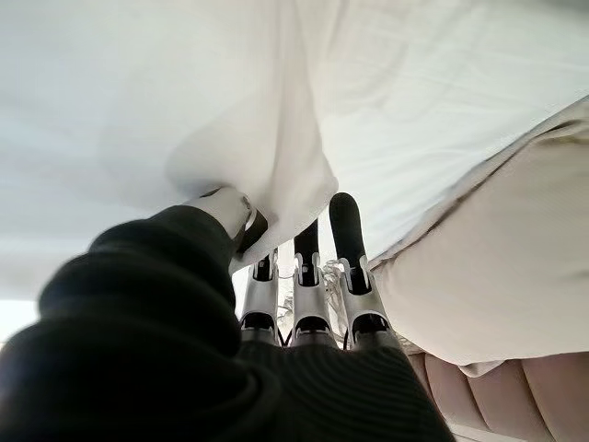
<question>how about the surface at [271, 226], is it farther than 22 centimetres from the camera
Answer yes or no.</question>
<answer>no</answer>
